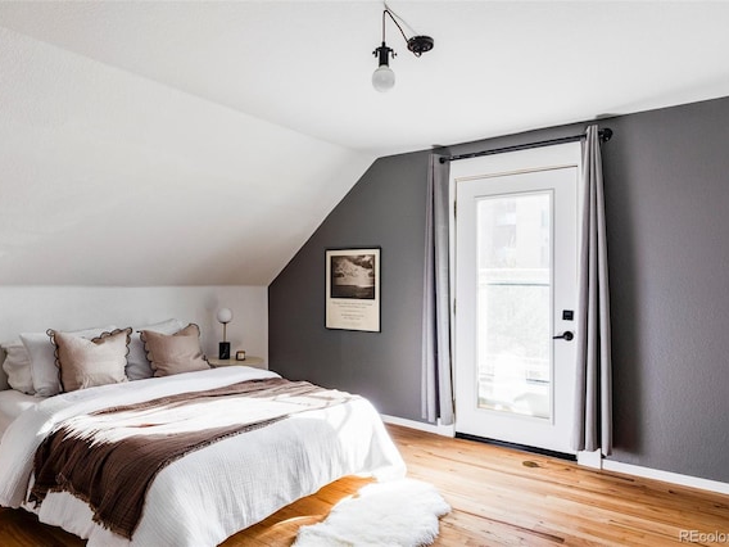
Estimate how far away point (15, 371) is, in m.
3.547
